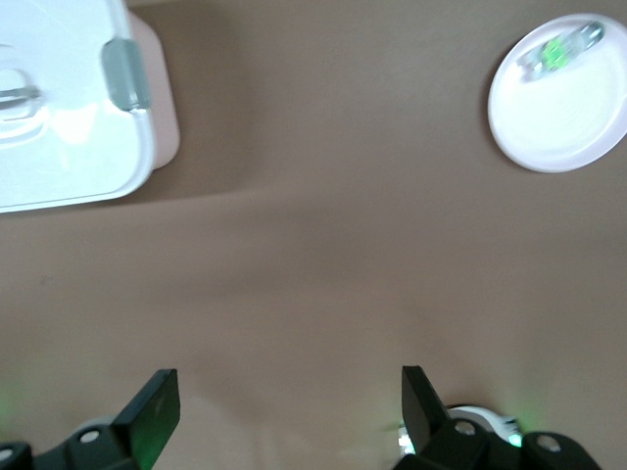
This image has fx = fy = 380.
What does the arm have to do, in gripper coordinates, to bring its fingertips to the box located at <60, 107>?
It's 24.9 cm to the left, 16.6 cm up and 24.5 cm forward in the gripper's frame.
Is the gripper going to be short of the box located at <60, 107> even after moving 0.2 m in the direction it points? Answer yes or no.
yes
